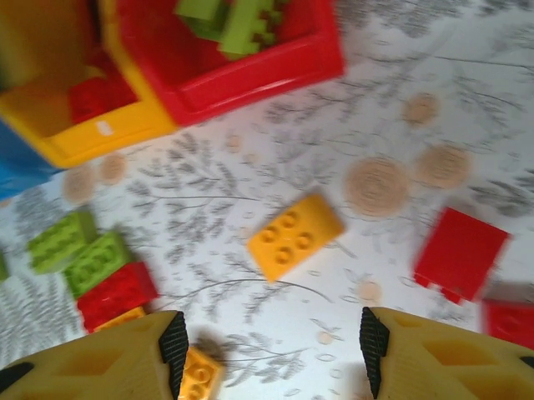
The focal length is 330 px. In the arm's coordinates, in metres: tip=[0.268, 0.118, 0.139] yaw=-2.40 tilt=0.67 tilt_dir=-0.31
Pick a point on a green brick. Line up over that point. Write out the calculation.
Green brick: at (106, 254)
Spot straight below the gripper: (343, 278)
Offset right in the image ≈ -0.191 m
Offset up in the image ≈ 0.015 m
Image right, in the arm's axes = (cos(yaw), sin(yaw)) = (cos(-2.40), sin(-2.40)) = (-0.737, -0.675)
Image up, in the arm's axes = (-sin(yaw), cos(yaw)) = (0.675, -0.737)
Move = offset right × image right + offset up × image up = -0.191 × (-0.737, -0.675) + 0.015 × (0.675, -0.737) = (0.151, 0.118) m
Target = tip + move = (0.268, 0.118) + (0.151, 0.118) = (0.419, 0.236) m
Length of the move = √(0.151² + 0.118²) = 0.192 m
Lined up already (within 0.02 m)? 0.192 ≥ 0.02, so no
